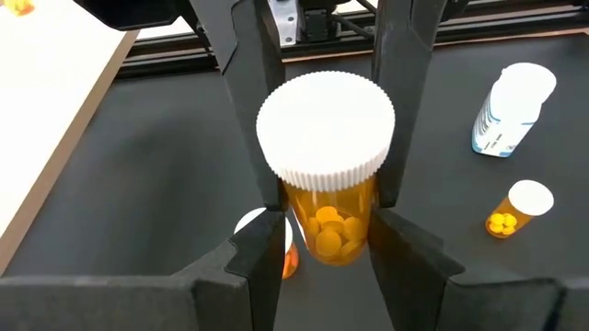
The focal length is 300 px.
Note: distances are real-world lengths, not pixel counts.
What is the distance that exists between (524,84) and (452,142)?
89mm

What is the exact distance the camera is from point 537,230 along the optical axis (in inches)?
10.34

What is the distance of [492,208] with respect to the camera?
27.9cm

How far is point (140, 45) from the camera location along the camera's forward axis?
494 millimetres

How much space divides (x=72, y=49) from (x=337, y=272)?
31.4 cm

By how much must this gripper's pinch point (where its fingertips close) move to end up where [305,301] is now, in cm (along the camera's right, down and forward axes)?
(-0.3, 9.7, 15.2)

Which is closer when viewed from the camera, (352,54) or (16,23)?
(16,23)

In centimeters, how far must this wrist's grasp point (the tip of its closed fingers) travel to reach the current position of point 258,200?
22.1

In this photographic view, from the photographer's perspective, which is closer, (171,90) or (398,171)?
(398,171)

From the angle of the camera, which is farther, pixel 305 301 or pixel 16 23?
pixel 16 23

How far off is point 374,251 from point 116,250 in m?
0.316

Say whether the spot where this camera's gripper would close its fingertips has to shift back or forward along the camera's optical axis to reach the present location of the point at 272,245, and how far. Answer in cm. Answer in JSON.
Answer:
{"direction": "back", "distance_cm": 2.9}

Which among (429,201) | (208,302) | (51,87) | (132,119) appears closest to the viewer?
(208,302)

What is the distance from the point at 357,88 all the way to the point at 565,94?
1.334ft

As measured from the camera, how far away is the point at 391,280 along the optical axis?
83mm

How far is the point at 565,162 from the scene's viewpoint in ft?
0.961

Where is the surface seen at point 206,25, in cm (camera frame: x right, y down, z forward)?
(-2.3, -3.7, 7.6)

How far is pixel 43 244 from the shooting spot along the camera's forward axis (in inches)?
13.18

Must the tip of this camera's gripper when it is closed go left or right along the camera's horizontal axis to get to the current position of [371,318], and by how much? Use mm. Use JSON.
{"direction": "right", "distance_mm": 52}

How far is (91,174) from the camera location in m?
0.382

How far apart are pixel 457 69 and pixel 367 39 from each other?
0.127 m

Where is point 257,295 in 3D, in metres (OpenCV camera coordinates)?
(-0.009, 0.028, 0.066)

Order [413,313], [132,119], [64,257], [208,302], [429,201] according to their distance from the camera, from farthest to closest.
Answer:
[132,119]
[64,257]
[429,201]
[413,313]
[208,302]

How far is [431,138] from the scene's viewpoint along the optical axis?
0.332 meters

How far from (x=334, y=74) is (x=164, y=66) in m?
0.479

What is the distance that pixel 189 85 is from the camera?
44.8cm

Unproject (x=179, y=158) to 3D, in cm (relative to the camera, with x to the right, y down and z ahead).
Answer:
(-14.7, -1.3, 37.3)
